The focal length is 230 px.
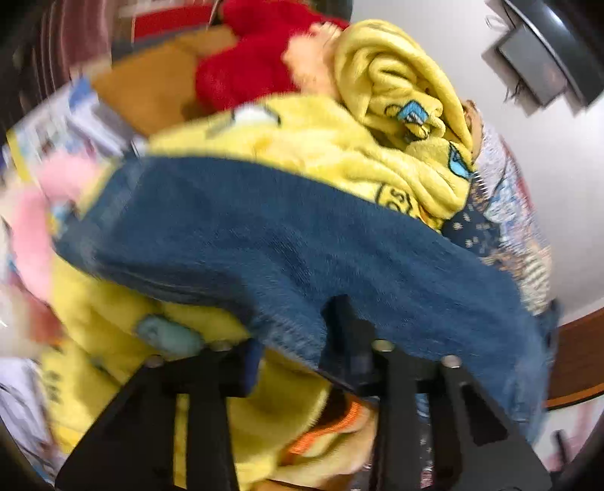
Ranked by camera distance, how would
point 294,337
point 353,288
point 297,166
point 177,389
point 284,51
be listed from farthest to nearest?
point 284,51
point 297,166
point 353,288
point 294,337
point 177,389

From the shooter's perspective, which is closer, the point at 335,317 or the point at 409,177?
the point at 335,317

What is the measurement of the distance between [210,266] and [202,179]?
53mm

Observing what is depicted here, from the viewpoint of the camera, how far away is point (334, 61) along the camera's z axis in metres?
0.190

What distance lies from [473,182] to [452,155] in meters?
0.207

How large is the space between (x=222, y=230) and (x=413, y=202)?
6.02 inches

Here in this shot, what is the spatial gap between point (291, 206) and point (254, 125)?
0.077 meters

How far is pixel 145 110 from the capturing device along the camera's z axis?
18.7 cm

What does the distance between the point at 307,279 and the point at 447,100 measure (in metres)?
0.241

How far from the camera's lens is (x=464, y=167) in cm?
18.9

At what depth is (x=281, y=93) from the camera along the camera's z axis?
180mm

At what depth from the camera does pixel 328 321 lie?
0.338ft

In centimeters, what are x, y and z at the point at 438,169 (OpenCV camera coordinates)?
(12.8, -7.0, 18.4)

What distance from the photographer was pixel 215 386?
60 mm

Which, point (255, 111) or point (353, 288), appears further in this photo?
point (255, 111)

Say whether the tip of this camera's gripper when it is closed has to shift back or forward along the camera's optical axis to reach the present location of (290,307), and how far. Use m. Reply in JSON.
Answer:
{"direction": "back", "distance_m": 0.036}

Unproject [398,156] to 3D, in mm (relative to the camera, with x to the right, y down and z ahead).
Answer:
(85, -78, 185)

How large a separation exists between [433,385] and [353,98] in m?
0.240

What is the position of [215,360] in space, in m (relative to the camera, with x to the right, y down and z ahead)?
(-0.032, 0.043, 0.074)

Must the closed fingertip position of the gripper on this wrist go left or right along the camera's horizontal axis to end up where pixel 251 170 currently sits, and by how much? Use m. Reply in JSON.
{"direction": "left", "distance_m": 0.029}

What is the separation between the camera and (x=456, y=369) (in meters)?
0.062

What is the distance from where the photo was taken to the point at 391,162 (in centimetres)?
18.1

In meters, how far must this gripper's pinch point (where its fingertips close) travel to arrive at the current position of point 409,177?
0.139

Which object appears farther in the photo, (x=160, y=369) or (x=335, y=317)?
(x=335, y=317)

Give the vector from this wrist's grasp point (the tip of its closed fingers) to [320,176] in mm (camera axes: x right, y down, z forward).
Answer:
(12, -81, 23)

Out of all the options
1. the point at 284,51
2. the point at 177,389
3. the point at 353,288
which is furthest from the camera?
the point at 284,51

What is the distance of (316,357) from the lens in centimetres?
8.8
